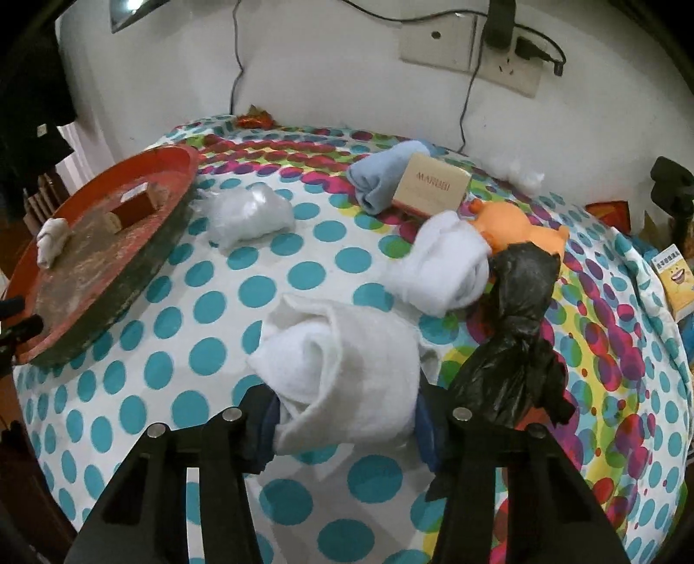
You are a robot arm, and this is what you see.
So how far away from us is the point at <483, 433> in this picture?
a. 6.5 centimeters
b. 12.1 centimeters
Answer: a
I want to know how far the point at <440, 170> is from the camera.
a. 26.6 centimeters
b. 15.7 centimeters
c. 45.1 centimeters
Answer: b
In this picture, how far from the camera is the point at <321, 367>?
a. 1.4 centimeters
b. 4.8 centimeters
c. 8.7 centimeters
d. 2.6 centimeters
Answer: c
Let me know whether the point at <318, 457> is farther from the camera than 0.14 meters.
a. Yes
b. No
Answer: b
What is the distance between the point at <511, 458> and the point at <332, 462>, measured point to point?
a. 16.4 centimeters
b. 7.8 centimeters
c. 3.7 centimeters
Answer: b
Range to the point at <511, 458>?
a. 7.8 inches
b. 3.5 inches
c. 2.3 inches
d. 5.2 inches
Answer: c
